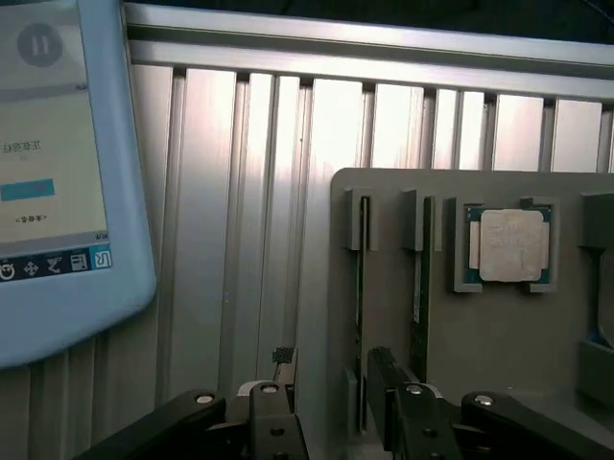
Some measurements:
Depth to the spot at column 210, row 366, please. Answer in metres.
0.238m
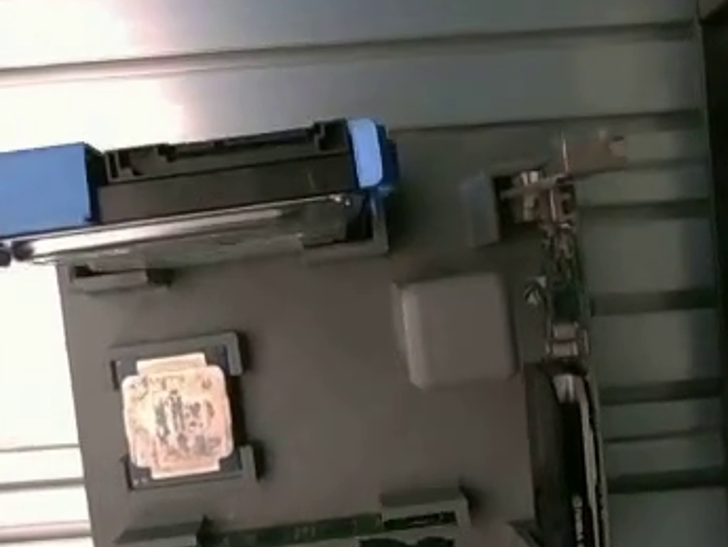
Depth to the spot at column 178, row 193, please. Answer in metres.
0.210m
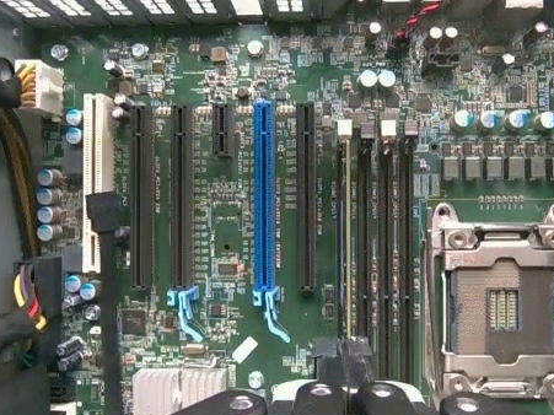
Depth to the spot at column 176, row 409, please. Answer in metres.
0.237m
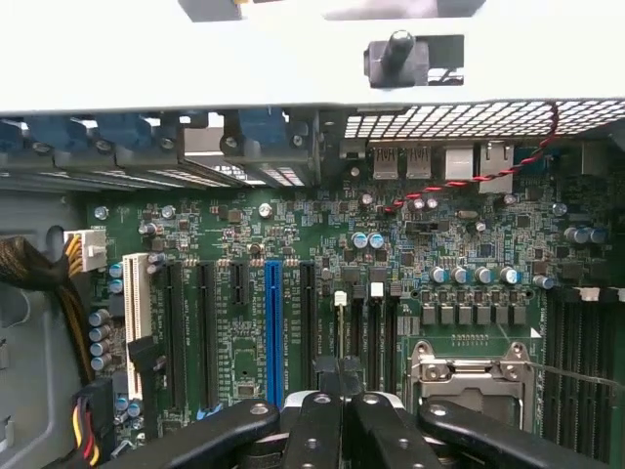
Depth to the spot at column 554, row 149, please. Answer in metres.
0.208m
